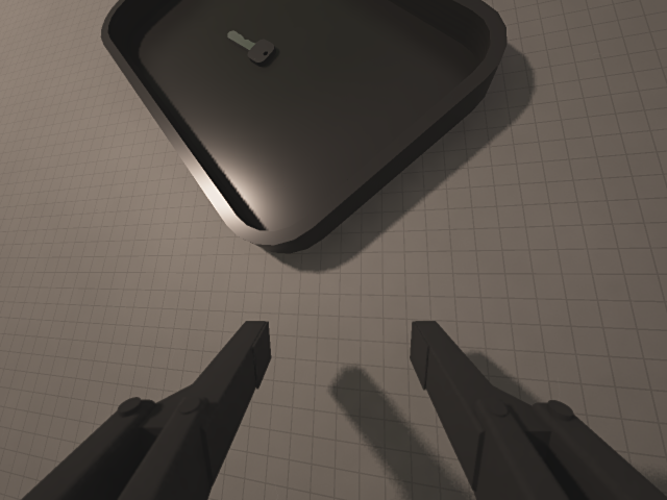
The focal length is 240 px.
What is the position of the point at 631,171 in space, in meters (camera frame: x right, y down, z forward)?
(0.149, -0.039, 0.123)

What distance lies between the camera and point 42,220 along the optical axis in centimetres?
21.4

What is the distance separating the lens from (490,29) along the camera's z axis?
0.438ft

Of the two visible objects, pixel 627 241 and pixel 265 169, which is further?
pixel 265 169

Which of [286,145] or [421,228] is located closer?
[421,228]

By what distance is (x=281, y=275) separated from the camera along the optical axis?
0.152m

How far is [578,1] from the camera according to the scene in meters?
0.149

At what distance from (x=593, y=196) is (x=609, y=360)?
7.8 cm

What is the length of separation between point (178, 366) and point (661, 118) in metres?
0.301

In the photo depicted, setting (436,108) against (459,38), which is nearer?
(436,108)

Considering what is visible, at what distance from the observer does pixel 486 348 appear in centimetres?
12.0

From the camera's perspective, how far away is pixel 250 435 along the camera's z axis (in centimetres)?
13.5

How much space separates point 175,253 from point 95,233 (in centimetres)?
8.3

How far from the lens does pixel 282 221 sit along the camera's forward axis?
15.7 cm

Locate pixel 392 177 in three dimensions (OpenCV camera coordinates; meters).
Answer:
(0.035, -0.044, 0.148)

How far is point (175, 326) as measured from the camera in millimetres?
161

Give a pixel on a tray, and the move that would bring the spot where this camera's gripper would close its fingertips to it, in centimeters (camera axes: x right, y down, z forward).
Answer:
(303,98), offset (-2.4, -14.9, 6.8)

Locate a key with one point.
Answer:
(254, 50)

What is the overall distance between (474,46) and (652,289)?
0.520 feet
